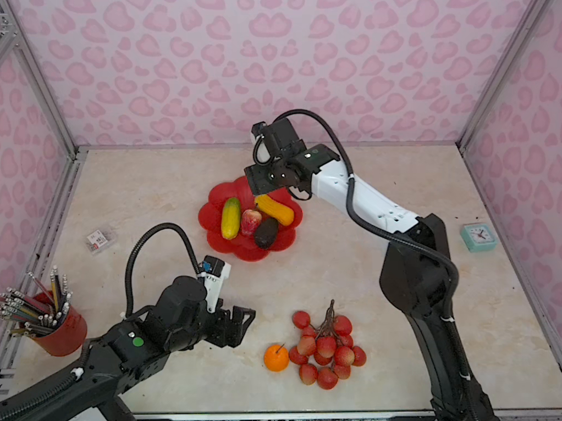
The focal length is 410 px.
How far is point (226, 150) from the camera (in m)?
1.234
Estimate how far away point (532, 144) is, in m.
1.000
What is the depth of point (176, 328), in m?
0.615
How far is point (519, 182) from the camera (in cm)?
104.0
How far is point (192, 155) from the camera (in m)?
1.225
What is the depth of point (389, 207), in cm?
61.9
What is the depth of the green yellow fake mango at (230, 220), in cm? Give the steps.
Edges: (230, 199), (230, 240)
Real span ≈ 10.6 cm
Span in the image = 240 - 199 = 41 px
Distance from the camera = focal length * real span / span in the image = 410 * 10.6 / 41 = 106.0 cm
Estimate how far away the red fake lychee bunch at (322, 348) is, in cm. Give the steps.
Edges: (292, 361), (351, 334)
Real span ≈ 13.2 cm
Span in the image = sqrt((351 - 292)^2 + (361 - 334)^2) = 65 px
Distance from the camera = focal length * real span / span in the image = 410 * 13.2 / 65 = 83.3 cm
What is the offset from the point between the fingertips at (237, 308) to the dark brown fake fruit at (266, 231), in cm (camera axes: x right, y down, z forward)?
6.5, -12.8, 18.5
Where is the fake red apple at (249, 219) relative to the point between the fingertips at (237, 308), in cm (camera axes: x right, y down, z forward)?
2.6, -15.5, 20.8
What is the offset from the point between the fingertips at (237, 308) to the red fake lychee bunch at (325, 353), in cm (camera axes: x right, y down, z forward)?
17.0, 8.4, -1.1
